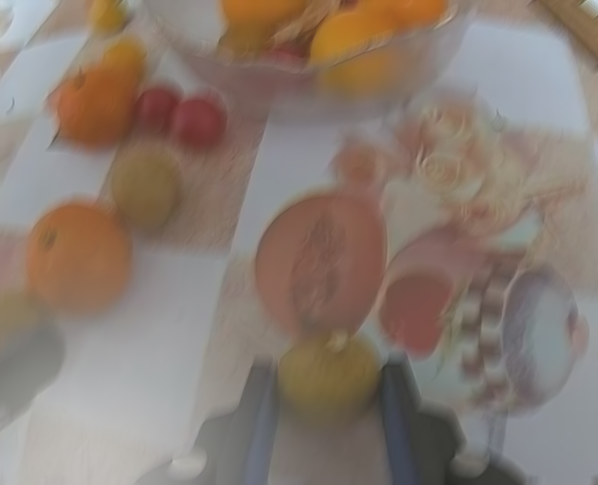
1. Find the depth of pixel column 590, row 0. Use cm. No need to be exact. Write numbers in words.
nineteen centimetres
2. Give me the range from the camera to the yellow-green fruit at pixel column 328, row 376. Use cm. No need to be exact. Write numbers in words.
ten centimetres
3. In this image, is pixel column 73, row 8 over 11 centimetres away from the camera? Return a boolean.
true
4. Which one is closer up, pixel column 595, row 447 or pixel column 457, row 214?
pixel column 595, row 447
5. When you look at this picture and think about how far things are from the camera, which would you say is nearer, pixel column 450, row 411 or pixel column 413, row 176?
pixel column 450, row 411
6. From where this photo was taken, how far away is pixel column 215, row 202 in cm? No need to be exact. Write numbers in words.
sixteen centimetres
